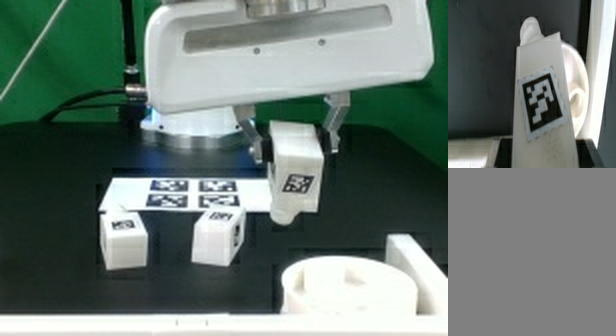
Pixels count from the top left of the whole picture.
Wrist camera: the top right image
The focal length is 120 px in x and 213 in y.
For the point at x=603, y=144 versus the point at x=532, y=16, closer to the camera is the point at x=532, y=16.
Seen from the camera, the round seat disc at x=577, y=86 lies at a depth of 18.2cm.
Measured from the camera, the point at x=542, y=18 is 18.3cm away.
